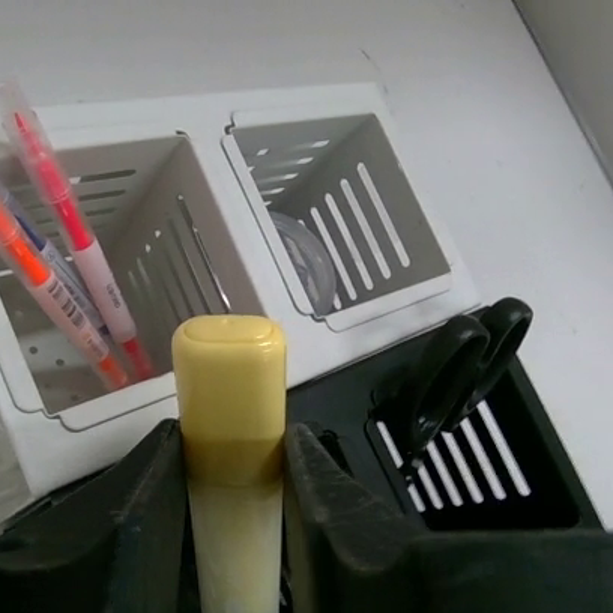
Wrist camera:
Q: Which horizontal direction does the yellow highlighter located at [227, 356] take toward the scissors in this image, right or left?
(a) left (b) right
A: (b)
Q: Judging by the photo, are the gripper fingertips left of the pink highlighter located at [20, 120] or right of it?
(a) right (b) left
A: (a)
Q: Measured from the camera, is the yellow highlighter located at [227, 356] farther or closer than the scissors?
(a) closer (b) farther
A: (a)
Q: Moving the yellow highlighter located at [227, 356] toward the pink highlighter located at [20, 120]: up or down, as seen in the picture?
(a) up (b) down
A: (a)
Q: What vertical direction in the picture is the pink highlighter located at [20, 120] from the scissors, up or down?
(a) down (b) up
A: (b)
